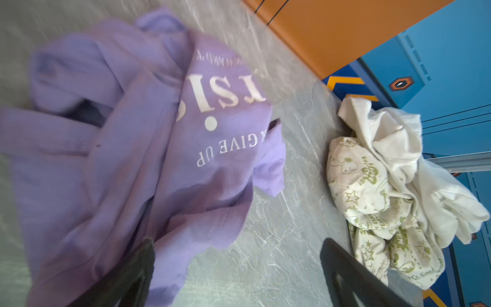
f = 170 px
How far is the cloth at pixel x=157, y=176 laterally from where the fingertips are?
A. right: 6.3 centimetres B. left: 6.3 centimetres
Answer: B
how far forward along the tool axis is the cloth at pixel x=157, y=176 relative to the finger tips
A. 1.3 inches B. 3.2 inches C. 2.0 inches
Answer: C
